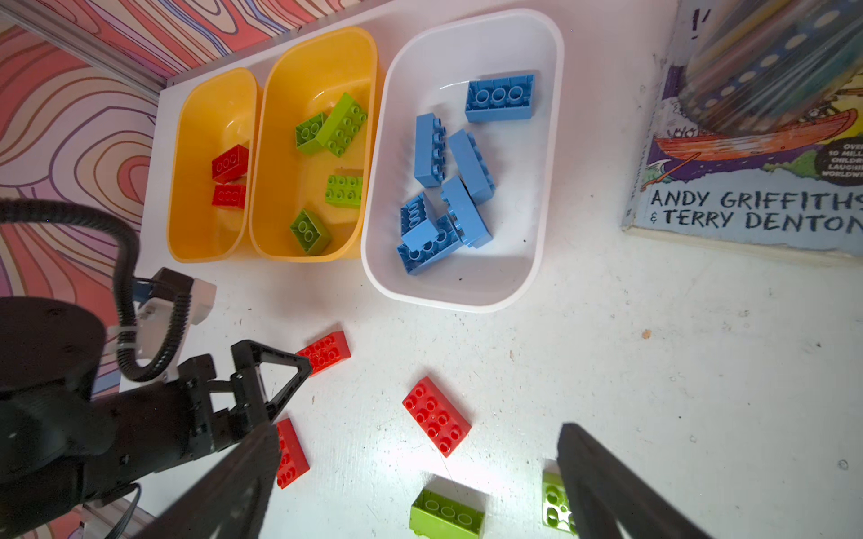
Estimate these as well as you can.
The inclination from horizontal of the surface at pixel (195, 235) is 86 deg.
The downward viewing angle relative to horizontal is 68 deg.
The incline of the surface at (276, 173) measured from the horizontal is 84 deg.
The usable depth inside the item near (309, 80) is 6.3 cm.
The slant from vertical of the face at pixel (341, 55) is 5 deg.
